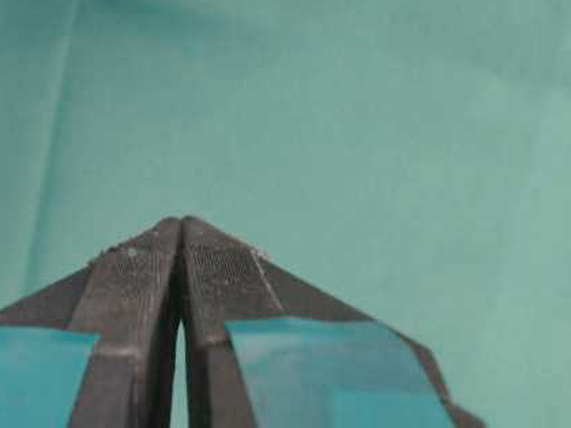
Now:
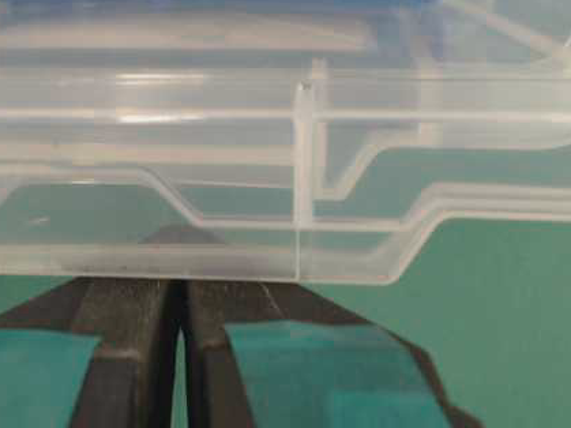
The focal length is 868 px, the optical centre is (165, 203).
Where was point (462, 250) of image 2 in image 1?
[350, 146]
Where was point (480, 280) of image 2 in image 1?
[361, 181]
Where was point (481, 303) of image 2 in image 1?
[359, 206]
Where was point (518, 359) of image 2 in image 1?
[384, 271]
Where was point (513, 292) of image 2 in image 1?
[391, 200]
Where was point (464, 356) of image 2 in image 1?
[331, 259]
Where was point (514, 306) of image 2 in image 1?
[390, 214]
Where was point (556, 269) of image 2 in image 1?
[437, 183]
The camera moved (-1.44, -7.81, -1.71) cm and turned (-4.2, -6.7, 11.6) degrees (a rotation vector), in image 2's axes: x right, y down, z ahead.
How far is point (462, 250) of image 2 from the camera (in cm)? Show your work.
Same point in image 1: (350, 146)
Lens distortion: small
With the camera's turn undone = (350, 146) rotated by (4.2, 6.7, -11.6) degrees = (438, 31)
Parallax in y = 31 - 250 = -219 px
Pixels from centre = 31 - 203 = -172 px
Depth = (focal length × move down - pixels from centre × move ahead) / parallax = (868 × (-7.81) - (-172) × (-1.71)) / (-219) = (-6779.08 - 294.12) / (-219) = -7073.2 / (-219) = 32.3 cm
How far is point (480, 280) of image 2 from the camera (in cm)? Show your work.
Same point in image 1: (361, 181)
Lens distortion: small
With the camera's turn undone = (361, 181) rotated by (4.2, 6.7, -11.6) degrees = (457, 64)
Parallax in y = 64 - 280 = -216 px
Pixels from centre = 64 - 203 = -139 px
Depth = (focal length × move down - pixels from centre × move ahead) / parallax = (868 × (-7.81) - (-139) × (-1.71)) / (-216) = (-6779.08 - 237.69) / (-216) = -7016.77 / (-216) = 32.5 cm
